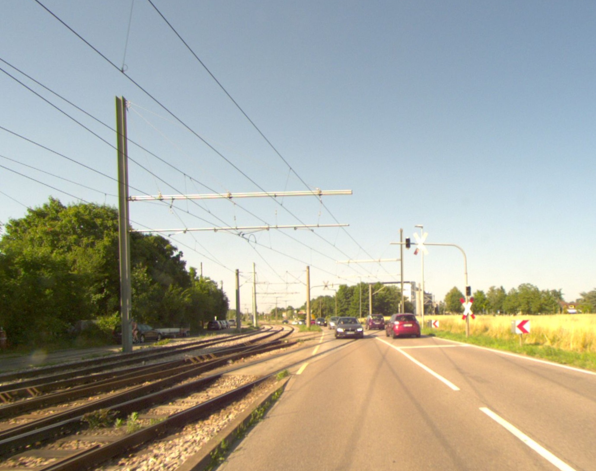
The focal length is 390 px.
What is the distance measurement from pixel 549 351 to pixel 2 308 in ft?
92.5

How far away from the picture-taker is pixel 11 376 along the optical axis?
1352 cm

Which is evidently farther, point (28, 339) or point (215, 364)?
point (28, 339)

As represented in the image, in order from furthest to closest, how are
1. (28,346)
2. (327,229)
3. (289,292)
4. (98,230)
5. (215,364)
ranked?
(289,292)
(98,230)
(28,346)
(327,229)
(215,364)

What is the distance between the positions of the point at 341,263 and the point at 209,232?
25.7 meters

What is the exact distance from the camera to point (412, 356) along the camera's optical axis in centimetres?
1333

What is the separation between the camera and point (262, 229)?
19648 millimetres

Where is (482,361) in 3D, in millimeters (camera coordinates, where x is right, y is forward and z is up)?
(5817, 11163, -3856)

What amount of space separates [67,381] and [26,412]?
456 centimetres

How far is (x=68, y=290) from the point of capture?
29.3 metres

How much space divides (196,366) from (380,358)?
6813mm

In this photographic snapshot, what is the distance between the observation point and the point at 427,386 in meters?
7.88

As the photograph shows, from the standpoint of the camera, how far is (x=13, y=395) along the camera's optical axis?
32.8 ft

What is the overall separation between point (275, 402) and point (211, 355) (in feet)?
36.8

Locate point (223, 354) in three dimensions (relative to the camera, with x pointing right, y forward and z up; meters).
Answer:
(-3.28, 17.89, -5.36)

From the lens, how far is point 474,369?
380 inches

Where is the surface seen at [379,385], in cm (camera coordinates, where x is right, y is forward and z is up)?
(184, 830, -335)

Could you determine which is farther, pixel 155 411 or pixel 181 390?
pixel 181 390

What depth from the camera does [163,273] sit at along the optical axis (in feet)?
141

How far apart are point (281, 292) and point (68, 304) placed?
4231cm

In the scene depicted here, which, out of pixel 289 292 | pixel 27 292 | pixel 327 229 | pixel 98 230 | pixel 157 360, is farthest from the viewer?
pixel 289 292

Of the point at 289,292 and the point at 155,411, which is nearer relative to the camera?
the point at 155,411

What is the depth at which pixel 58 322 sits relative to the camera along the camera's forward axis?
28933 millimetres
